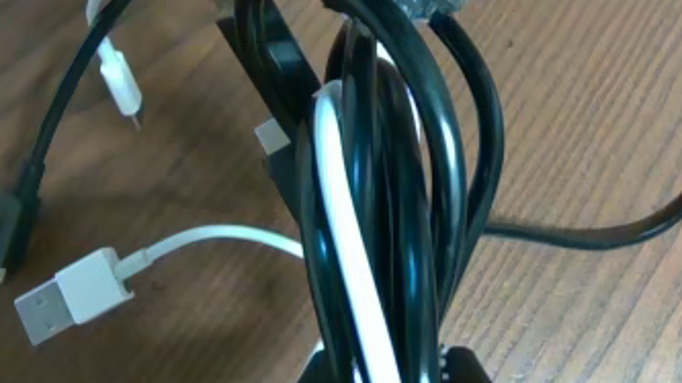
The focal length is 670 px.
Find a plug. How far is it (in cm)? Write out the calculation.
Position in the image: (87, 291)
Opposite edges: (60, 271), (85, 321)
Size in pixels = sqrt((85 - 60)^2 + (321 - 271)^2) = 56 px
Real size ≈ 1.3 cm
Distance = focal length * real size / size in pixels = 670 * 1.3 / 56 = 15.6 cm
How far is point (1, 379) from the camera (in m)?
0.18
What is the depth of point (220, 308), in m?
0.20
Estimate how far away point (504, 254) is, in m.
0.22
